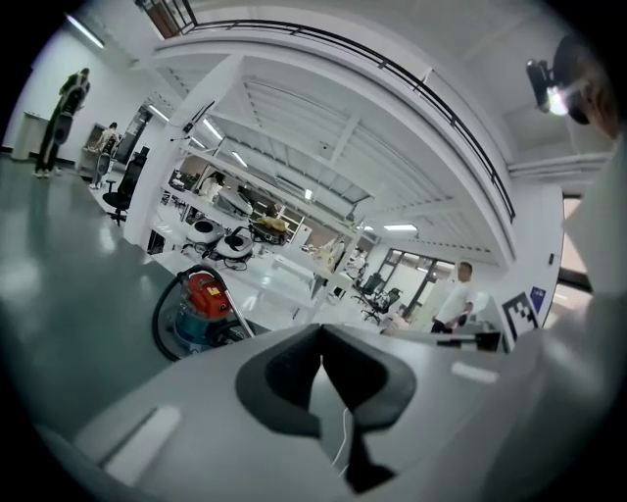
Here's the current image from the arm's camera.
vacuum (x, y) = x=203, y=310
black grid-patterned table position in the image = not found
